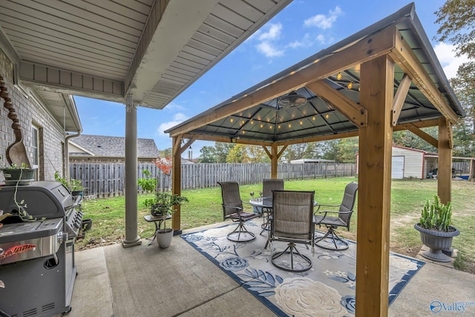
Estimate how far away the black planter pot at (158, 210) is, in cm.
377.7
